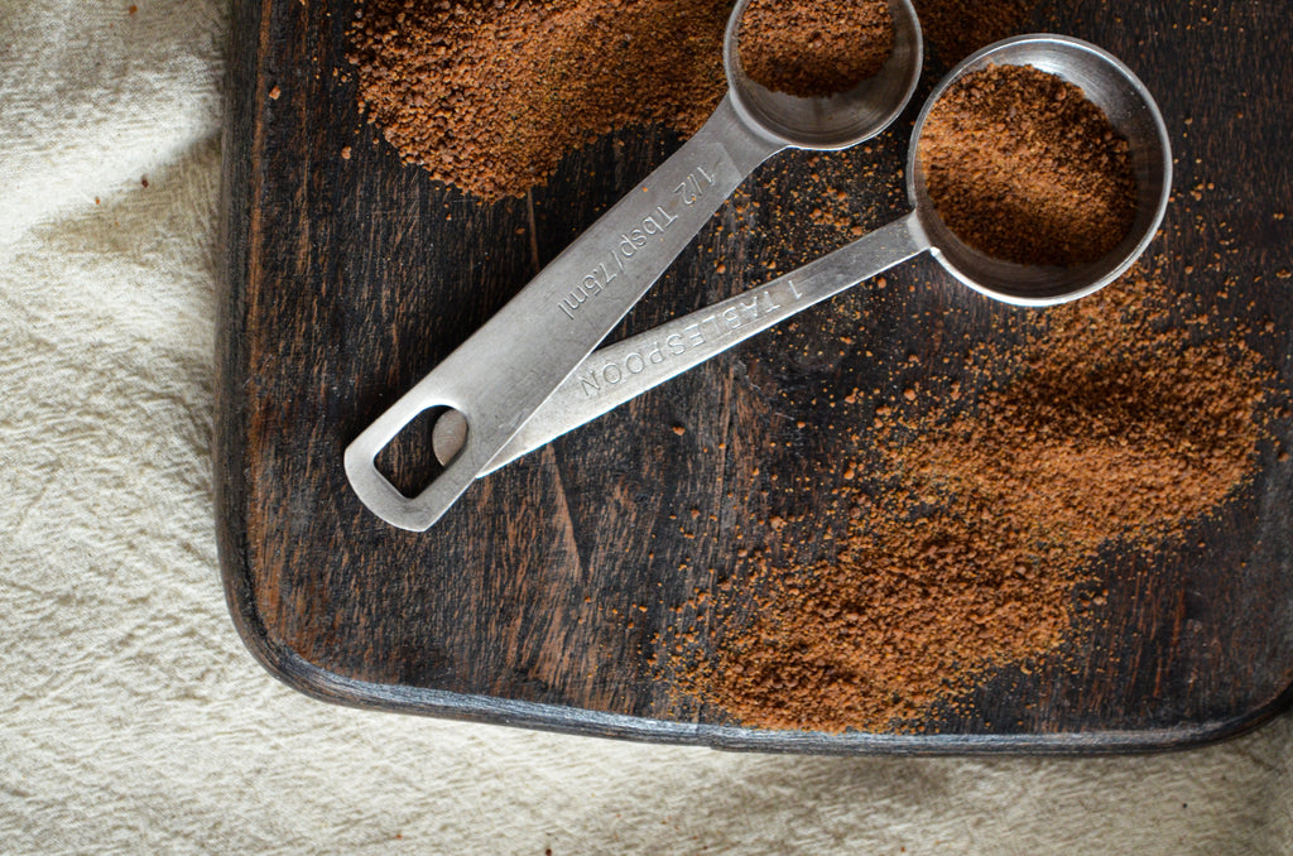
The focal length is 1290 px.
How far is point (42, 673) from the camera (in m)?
0.236
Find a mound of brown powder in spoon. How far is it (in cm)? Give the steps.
Position in the image: (1028, 167)
Edges: (935, 105), (1124, 236)
Span in the image = sqrt((1124 - 935)^2 + (236 - 105)^2) = 230 px
Real span: about 3.8 cm
Depth = focal length * real span / span in the image = 1290 * 3.8 / 230 = 21.3 cm
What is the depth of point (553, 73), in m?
0.217
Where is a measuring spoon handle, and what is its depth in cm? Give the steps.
Position in the image: (705, 333)
Edges: (488, 470), (918, 225)
Span in the image = sqrt((918 - 488)^2 + (470 - 225)^2) = 495 px
Real span: about 8.3 cm
Depth = focal length * real span / span in the image = 1290 * 8.3 / 495 = 21.6 cm
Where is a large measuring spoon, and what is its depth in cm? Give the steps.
Position in the image: (878, 258)
Edges: (438, 453), (1163, 123)
Span in the image = sqrt((1163 - 438)^2 + (453 - 123)^2) = 797 px
Real span: about 13.3 cm
Depth = focal length * real span / span in the image = 1290 * 13.3 / 797 = 21.5 cm
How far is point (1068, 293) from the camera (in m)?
0.211
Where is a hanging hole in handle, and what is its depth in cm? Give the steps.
Position in the image: (422, 450)
Edges: (389, 481), (461, 413)
Span in the image = sqrt((461 - 389)^2 + (481 - 413)^2) = 99 px
Real span: about 1.7 cm
Depth = focal length * real span / span in the image = 1290 * 1.7 / 99 = 22.2 cm
